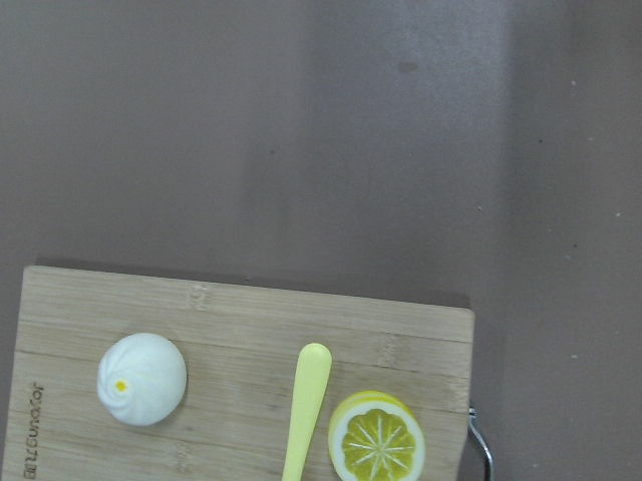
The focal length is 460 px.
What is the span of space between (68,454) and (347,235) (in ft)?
0.844

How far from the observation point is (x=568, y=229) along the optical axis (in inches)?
12.06

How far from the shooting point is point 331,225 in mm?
332

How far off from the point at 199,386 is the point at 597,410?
0.264 meters

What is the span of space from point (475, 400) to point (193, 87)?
30.5 cm

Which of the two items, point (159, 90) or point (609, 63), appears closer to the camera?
point (609, 63)

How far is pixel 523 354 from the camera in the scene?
1.006 feet

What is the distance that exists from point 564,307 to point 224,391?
23.5 centimetres

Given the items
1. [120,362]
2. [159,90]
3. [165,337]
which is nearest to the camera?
[120,362]

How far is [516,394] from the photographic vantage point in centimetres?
30.6

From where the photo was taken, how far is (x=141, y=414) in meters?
0.296

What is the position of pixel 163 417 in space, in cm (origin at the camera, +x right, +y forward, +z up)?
(-10.5, 30.7, -11.8)

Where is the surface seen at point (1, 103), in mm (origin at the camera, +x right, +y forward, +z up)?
(-266, 383, 112)

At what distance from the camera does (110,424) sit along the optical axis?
0.332m

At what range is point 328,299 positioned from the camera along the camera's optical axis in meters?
0.312

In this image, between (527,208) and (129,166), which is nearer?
(527,208)

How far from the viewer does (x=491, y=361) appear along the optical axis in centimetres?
31.0

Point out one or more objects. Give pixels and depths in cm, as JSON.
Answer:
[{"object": "bun", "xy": [142, 380], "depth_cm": 29.4}]
